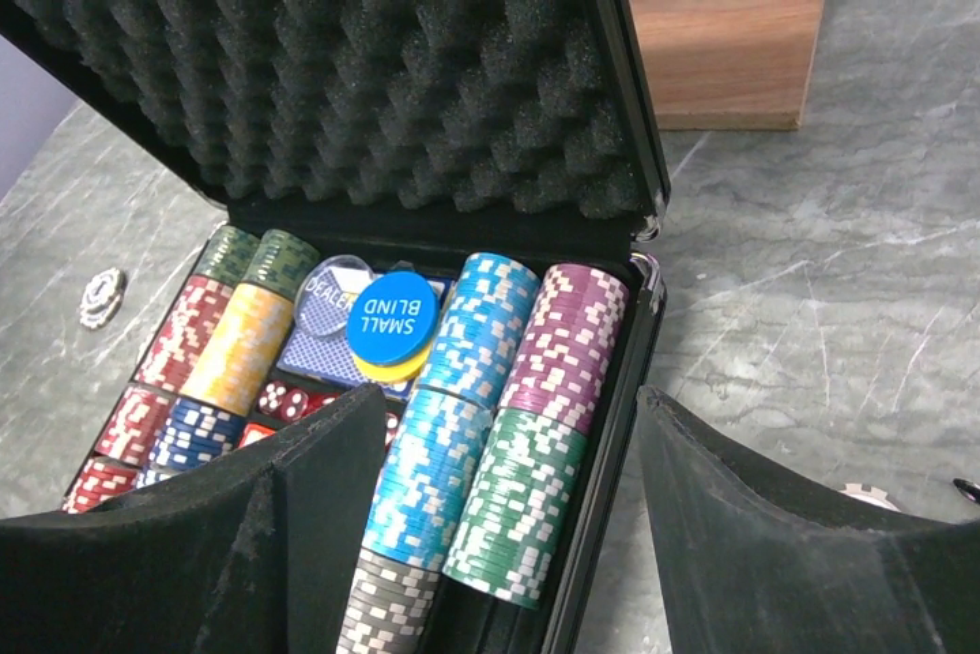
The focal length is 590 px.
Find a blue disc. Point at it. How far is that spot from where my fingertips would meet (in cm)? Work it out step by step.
Where the fingertips would meet: pixel (507, 398), depth ≈ 14.9 cm
Blue disc: pixel (394, 316), depth ≈ 28.9 cm
Ahead = object depth - fingertip depth = 28.9 - 14.9 = 14.0 cm
Right of the fingertips ≈ -6.1 cm
Down from the fingertips ≈ -2.2 cm
Straight-line distance = √(ahead² + right² + down²) = √(14.0² + (-6.1)² + (-2.2)²) = 15.4 cm
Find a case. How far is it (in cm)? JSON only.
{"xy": [425, 132], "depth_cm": 26.1}
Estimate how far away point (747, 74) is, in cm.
31.0
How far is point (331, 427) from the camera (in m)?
0.110
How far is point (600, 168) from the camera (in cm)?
23.9
